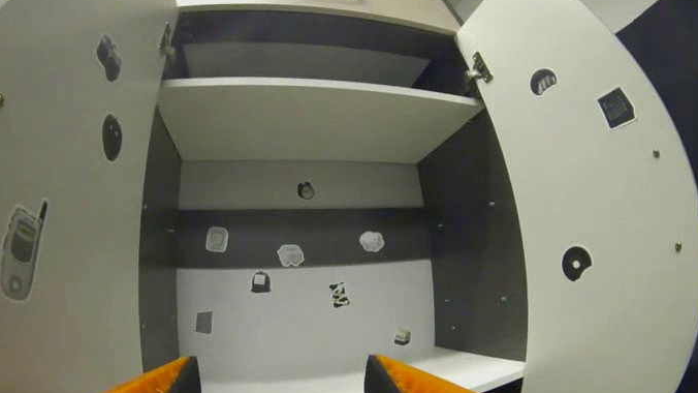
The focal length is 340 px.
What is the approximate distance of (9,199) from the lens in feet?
0.28

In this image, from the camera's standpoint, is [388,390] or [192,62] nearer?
[388,390]

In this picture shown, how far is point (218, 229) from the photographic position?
20.78 inches

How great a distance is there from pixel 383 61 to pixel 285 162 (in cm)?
29.9

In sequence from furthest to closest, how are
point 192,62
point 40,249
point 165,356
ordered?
1. point 192,62
2. point 165,356
3. point 40,249

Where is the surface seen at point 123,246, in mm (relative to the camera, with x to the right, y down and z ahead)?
(-183, 46, 221)

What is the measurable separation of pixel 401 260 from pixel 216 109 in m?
0.44

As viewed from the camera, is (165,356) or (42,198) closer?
(42,198)

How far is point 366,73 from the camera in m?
0.63

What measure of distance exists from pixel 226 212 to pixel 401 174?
355 millimetres

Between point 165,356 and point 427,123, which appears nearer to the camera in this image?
point 165,356

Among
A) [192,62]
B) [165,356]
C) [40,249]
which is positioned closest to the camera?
[40,249]

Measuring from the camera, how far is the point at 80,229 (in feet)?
0.49

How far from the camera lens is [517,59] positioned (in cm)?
39.0

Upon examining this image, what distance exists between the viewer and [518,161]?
1.365 ft

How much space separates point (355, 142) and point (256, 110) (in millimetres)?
197

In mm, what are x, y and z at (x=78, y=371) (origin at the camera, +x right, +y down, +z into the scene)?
(-148, 115, 115)

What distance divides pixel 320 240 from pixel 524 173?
1.181 feet

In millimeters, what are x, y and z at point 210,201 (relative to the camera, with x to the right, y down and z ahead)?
(-242, 8, 541)

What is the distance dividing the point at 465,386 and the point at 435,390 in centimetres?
29.3

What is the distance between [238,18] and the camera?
17.23 inches

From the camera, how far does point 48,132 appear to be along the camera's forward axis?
115 millimetres

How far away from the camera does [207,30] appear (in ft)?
1.47
